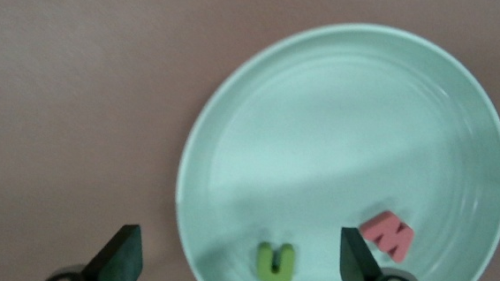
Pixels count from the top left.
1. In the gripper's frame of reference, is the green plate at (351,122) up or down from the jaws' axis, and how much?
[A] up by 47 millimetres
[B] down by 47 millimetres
[A] up by 47 millimetres
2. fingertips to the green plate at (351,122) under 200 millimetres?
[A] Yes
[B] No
[A] Yes
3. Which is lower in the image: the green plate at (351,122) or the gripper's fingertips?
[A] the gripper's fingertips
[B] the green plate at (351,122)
[A] the gripper's fingertips
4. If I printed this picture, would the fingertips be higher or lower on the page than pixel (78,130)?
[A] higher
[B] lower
[B] lower
